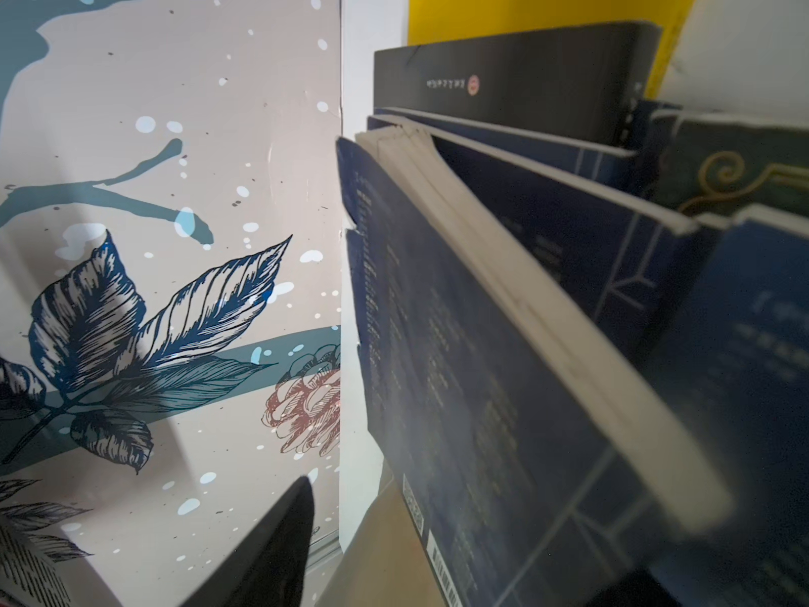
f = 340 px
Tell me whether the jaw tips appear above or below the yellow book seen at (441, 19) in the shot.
below
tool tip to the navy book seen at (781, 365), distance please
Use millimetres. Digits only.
81
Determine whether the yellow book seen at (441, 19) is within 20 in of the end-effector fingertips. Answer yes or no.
yes
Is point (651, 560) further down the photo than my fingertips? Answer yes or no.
yes
